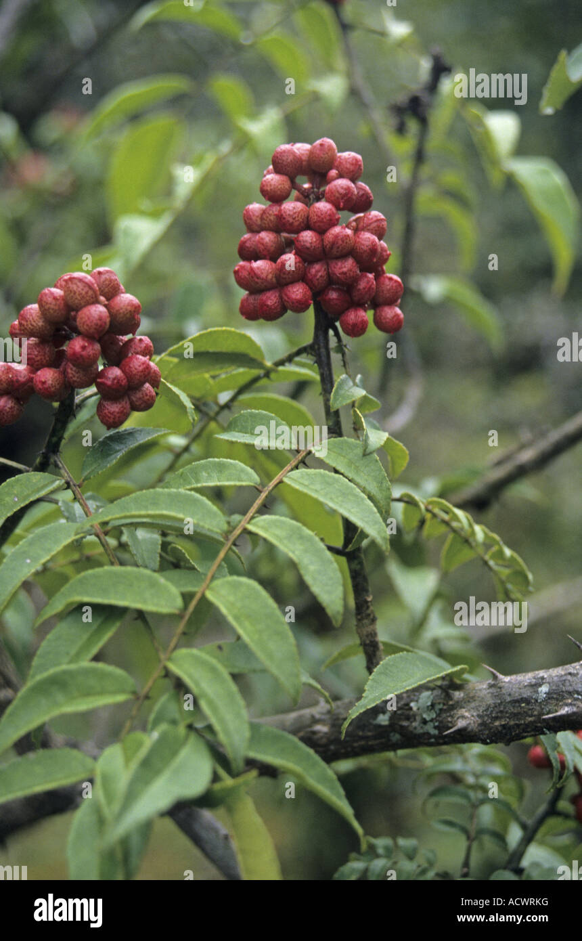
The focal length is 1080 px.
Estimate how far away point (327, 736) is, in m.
0.302
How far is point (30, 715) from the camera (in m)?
0.225
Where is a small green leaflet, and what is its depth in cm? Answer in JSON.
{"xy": [400, 680], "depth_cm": 26.3}
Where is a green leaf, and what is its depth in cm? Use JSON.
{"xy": [116, 592], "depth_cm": 23.7}
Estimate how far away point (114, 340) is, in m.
0.270
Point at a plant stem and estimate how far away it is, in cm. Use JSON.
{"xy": [350, 530], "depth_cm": 28.3}
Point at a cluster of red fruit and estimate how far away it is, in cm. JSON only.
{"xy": [317, 243], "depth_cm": 27.9}
